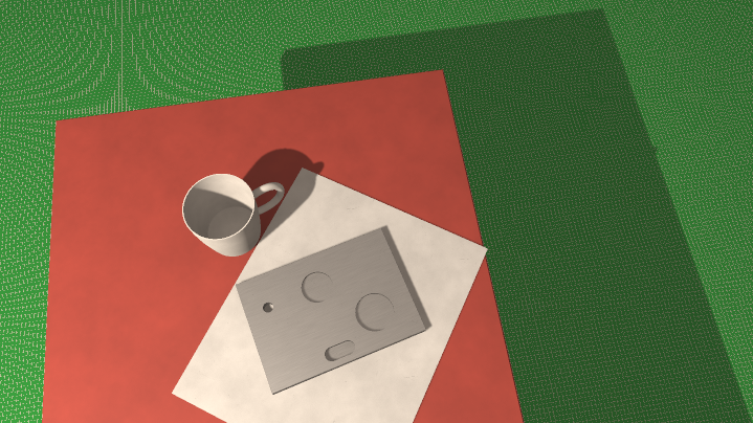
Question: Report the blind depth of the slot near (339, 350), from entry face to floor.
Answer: 0.007 meters

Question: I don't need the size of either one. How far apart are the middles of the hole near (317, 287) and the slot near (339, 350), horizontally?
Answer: 0.090 meters

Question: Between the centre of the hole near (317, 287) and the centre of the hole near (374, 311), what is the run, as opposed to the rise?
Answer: 0.084 meters

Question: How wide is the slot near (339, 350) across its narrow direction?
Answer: 0.019 meters

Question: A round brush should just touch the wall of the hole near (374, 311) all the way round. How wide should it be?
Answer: 0.051 meters

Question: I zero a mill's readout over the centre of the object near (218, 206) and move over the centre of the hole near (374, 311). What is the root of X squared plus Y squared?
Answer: 0.229 meters

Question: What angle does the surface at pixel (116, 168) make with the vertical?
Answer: 90°

